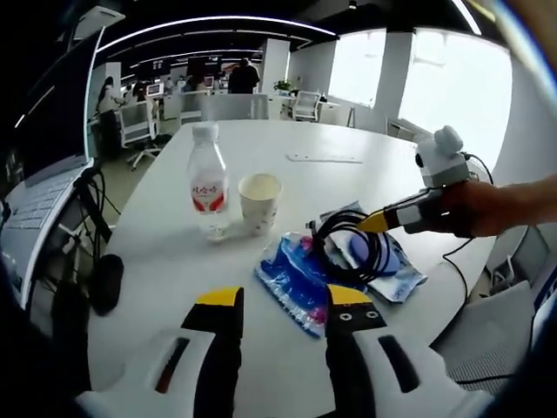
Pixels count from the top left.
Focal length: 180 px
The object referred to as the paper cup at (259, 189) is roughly 9 cm long.
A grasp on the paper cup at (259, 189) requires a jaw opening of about 5 cm.
